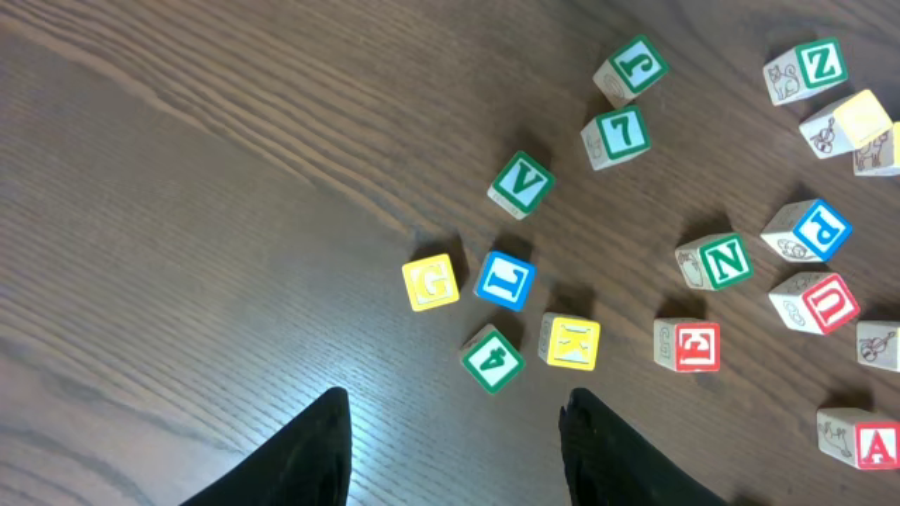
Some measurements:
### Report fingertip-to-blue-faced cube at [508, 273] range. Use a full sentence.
The Euclidean distance from the gripper fingertips to the blue-faced cube at [508, 273] is 0.19 m.

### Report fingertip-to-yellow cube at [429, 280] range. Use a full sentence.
The Euclidean distance from the gripper fingertips to the yellow cube at [429, 280] is 0.19 m.

